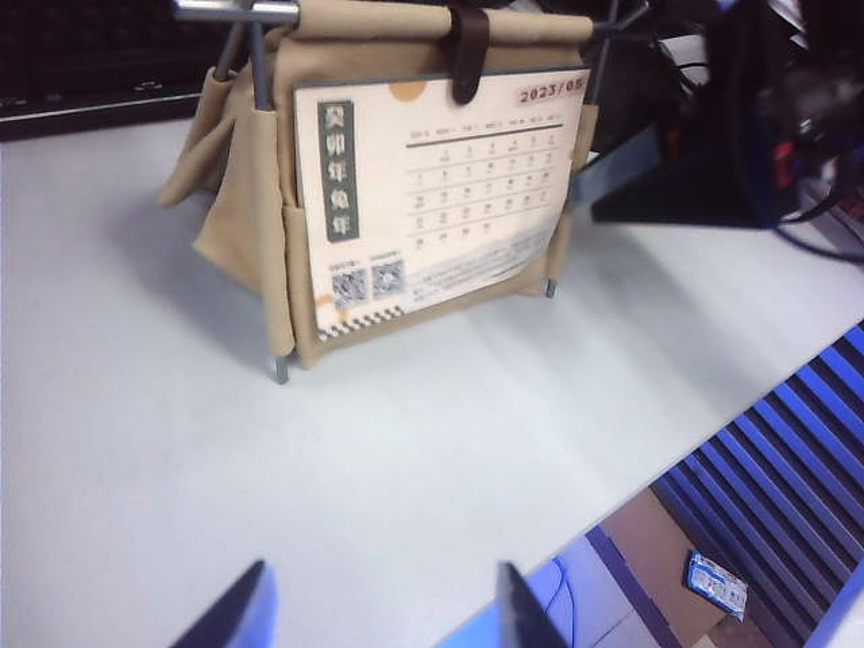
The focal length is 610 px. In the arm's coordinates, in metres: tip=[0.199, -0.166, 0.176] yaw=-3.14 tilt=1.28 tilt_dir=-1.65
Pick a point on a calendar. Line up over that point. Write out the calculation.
Calendar: pixel (257, 243)
Going straight down, the gripper lands: below the picture
Offset right in the picture ≈ -0.050 m
Offset up in the picture ≈ 0.161 m
Picture right, in the arm's axes = (cos(yaw), sin(yaw)) = (cos(-3.14), sin(-3.14)) = (-1.000, -0.002)
Picture up, in the arm's axes = (-sin(yaw), cos(yaw)) = (0.002, -1.000)
Move = offset right × picture right + offset up × picture up = -0.050 × (-1.000, -0.002) + 0.161 × (0.002, -1.000) = (0.050, -0.161) m
Goal = tip + move = (0.199, -0.166) + (0.050, -0.161) = (0.249, -0.327) m
Distance to move = √(0.050² + (-0.161)²) = 0.169 m
Lined up before the move (within 0.02 m)? 0.169 ≥ 0.02, so no
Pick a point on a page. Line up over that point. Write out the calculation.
Page: pixel (432, 189)
Going straight down, the gripper lands: below the picture
Offset right in the picture ≈ 0.018 m
Offset up in the picture ≈ 0.200 m
Picture right, in the arm's axes = (cos(yaw), sin(yaw)) = (cos(-3.14), sin(-3.14)) = (-1.000, -0.002)
Picture up, in the arm's axes = (-sin(yaw), cos(yaw)) = (0.002, -1.000)
Move = offset right × picture right + offset up × picture up = 0.018 × (-1.000, -0.002) + 0.200 × (0.002, -1.000) = (-0.018, -0.200) m
Goal = tip + move = (0.199, -0.166) + (-0.018, -0.200) = (0.181, -0.366) m
Distance to move = √((-0.018)² + (-0.200)²) = 0.201 m
Lined up before the move (within 0.02 m)? 0.201 ≥ 0.02, so no
